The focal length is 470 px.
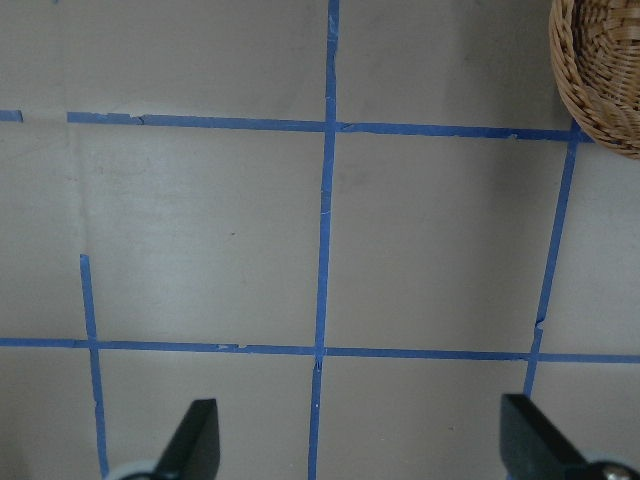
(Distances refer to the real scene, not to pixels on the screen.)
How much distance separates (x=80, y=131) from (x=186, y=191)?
113 mm

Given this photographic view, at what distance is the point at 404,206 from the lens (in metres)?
0.464

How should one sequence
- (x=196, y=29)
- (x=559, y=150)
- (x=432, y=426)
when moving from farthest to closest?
1. (x=432, y=426)
2. (x=559, y=150)
3. (x=196, y=29)

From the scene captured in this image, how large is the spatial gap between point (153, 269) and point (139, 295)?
34mm

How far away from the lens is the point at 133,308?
492 mm

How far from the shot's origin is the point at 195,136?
0.444m

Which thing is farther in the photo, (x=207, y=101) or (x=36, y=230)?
(x=36, y=230)

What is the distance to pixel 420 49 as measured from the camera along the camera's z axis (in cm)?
42.4

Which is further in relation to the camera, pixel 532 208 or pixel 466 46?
pixel 532 208

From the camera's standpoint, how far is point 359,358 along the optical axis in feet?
1.672

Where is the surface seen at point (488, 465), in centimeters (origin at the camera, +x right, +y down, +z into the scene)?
(19.7, 26.8, 55.0)

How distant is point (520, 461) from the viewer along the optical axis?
13.0cm

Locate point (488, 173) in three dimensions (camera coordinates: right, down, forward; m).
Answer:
(0.163, -0.065, 0.456)

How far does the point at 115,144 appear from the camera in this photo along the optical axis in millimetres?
446

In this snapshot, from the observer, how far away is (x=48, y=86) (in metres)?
0.431

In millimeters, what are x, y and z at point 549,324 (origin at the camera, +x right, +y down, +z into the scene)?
(245, 91, 502)

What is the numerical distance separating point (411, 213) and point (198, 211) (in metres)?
0.213

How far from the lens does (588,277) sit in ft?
1.599

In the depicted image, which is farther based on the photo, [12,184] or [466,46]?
[12,184]

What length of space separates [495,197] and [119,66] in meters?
0.379

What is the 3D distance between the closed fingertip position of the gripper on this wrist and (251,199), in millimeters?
326

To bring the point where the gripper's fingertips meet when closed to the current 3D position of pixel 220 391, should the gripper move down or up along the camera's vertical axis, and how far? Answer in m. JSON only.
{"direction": "down", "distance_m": 0.112}

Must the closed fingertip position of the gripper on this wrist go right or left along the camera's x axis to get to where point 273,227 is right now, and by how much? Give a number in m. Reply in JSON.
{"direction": "left", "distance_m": 0.061}

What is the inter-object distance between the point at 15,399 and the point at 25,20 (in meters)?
0.400

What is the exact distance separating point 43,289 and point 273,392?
26.7 centimetres

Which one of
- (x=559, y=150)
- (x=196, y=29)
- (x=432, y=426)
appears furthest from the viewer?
(x=432, y=426)

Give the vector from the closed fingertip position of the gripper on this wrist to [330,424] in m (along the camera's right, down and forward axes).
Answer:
(-0.002, 0.153, 0.372)
